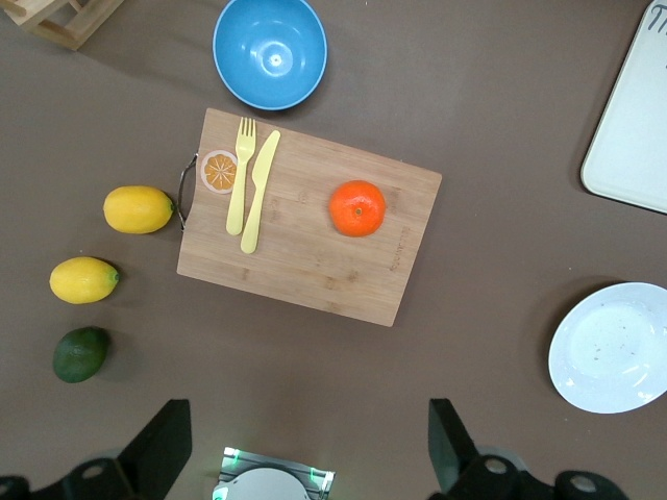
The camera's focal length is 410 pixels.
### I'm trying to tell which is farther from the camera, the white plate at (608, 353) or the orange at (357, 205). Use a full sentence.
In terms of distance to the camera, between the white plate at (608, 353) and the orange at (357, 205) the larger belongs to the white plate.

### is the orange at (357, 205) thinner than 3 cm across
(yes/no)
no

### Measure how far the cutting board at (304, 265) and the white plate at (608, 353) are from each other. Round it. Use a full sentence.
The 3D distance between the cutting board at (304, 265) and the white plate at (608, 353) comes to 51 cm.

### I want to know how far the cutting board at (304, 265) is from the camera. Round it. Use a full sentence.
Seen from the camera, the cutting board at (304, 265) lies at a depth of 59 cm.

